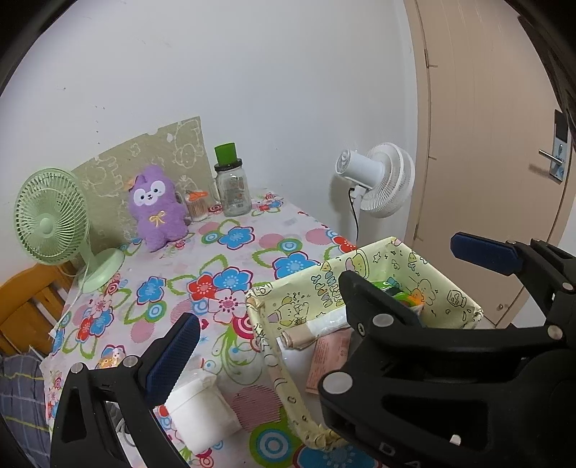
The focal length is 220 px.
[request] Compute the depth of the purple plush near <155, 209> in camera coordinates. I need it in m.
[reply] 0.468 m
[request] Compute the depth of the white tissue pack near <202, 407> in camera coordinates. I need it in m.
[reply] 0.183 m
[request] Compute the depth of the yellow cartoon-print fabric box near <313, 284> in camera coordinates. I need it in m.
[reply] 0.239 m
[request] Compute the depth of pixel <406, 290> in camera coordinates. I need it in m.
[reply] 0.253 m
[request] Compute the depth of pixel <323, 167> in camera coordinates. I need it in m.
[reply] 0.817 m
